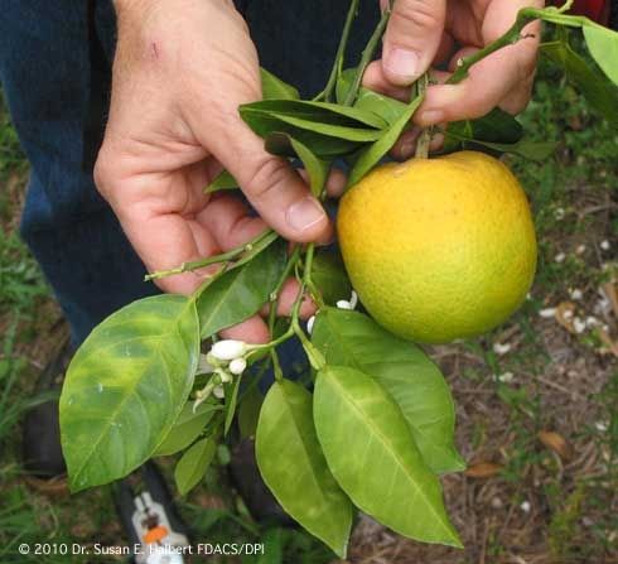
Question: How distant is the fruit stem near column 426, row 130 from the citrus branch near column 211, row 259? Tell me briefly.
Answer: Around 109 millimetres.

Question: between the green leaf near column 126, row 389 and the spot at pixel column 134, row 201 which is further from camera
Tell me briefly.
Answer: Looks like the spot at pixel column 134, row 201.

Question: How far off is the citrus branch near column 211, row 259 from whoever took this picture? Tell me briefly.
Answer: 528 millimetres from the camera.

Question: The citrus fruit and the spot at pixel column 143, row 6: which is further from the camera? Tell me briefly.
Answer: Probably the spot at pixel column 143, row 6.

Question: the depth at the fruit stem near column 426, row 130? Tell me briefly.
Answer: Maybe 535 millimetres.

